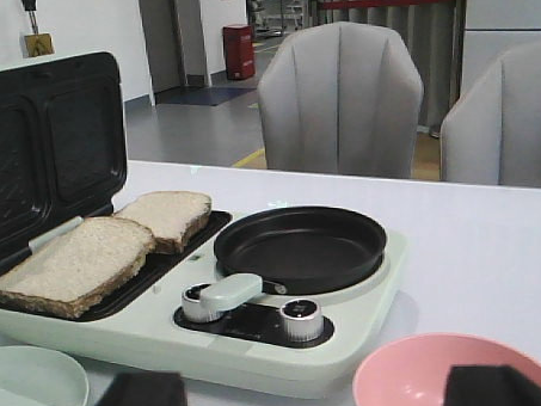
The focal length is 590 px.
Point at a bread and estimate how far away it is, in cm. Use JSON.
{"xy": [67, 277], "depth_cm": 51.1}
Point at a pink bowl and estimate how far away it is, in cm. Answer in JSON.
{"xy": [398, 385], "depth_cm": 41.8}
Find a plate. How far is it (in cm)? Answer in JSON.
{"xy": [0, 405], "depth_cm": 46.9}
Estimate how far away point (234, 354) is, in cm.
42.4
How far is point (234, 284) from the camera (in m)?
0.438
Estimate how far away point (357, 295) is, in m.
0.487
